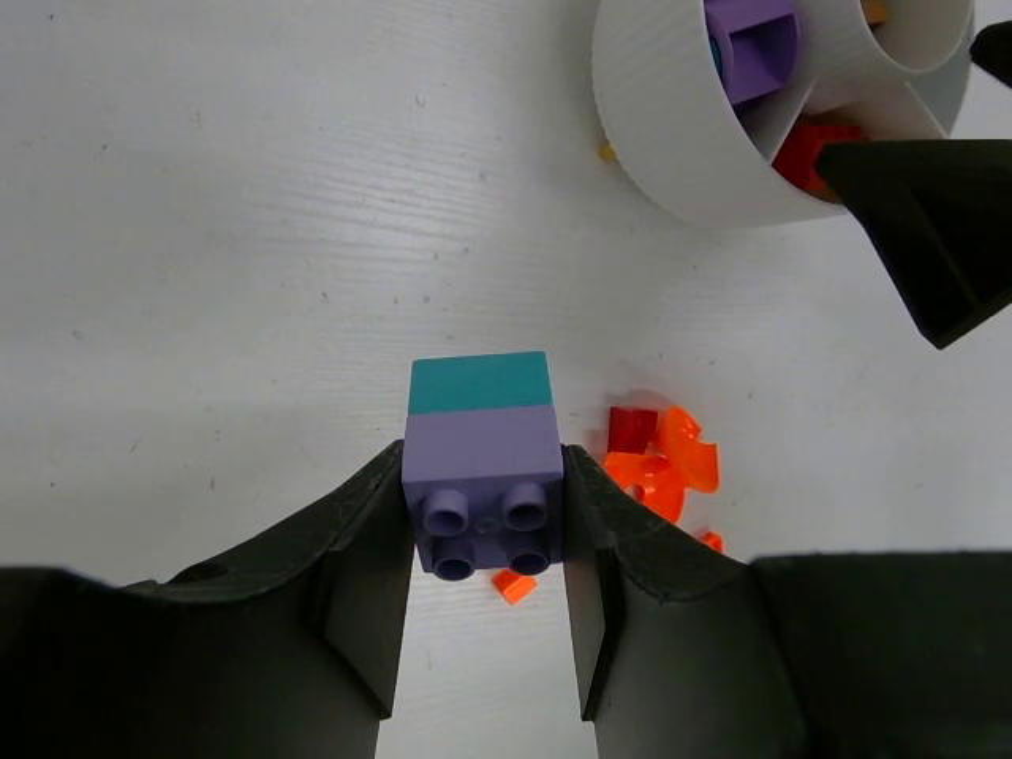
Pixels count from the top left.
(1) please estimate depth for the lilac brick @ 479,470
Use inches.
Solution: The lilac brick @ 479,470 sits about 4.8 inches away.
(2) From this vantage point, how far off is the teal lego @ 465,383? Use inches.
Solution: Depth: 5.5 inches.
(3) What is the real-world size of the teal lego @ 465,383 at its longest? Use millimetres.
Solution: around 31 millimetres
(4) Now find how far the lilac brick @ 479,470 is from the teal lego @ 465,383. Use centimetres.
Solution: My estimate is 2.6 centimetres.
